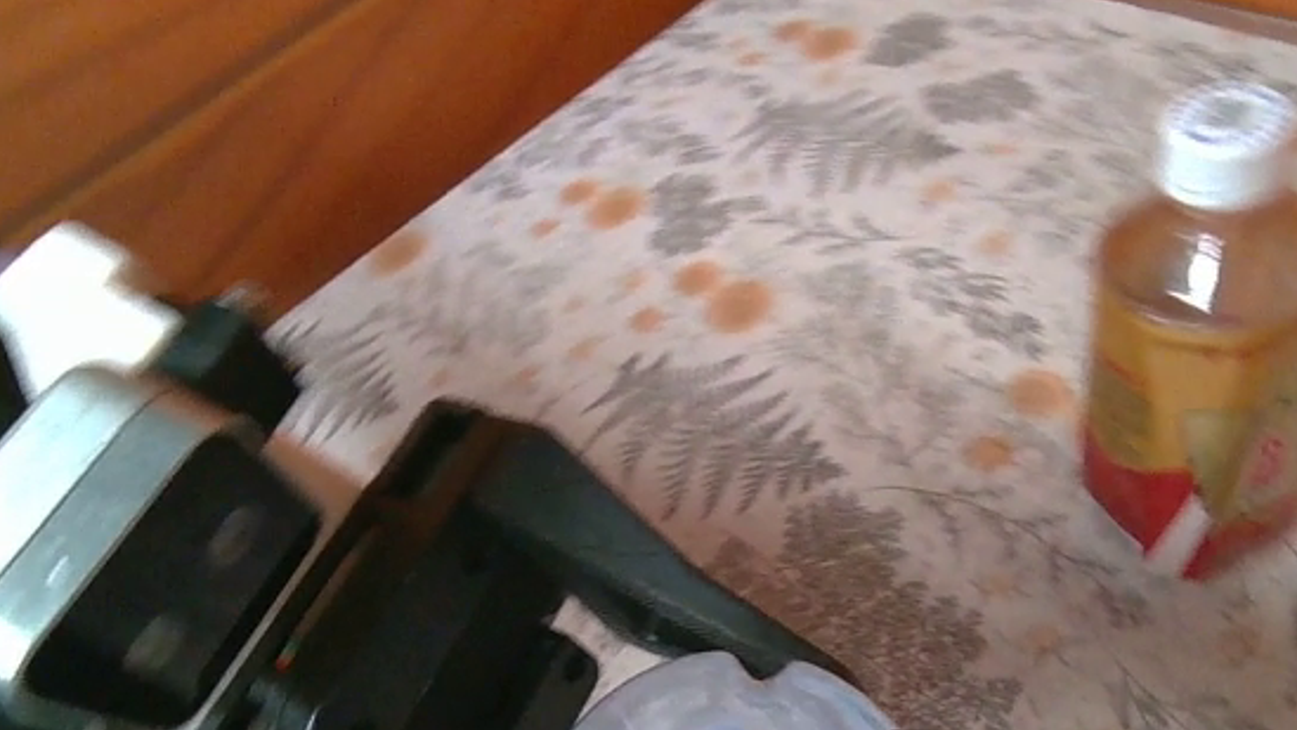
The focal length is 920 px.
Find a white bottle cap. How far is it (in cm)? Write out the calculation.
Position in the image: (1227, 133)
Opposite edges: (1229, 83), (1229, 209)
Size in the image = 209 − 83 = 126 px
True size ≈ 3.4 cm
Distance = focal length × true size ÷ size in the image = 920 × 3.4 ÷ 126 = 24.8 cm
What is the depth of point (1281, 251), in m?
0.244
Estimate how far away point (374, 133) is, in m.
0.703
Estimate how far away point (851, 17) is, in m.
0.658
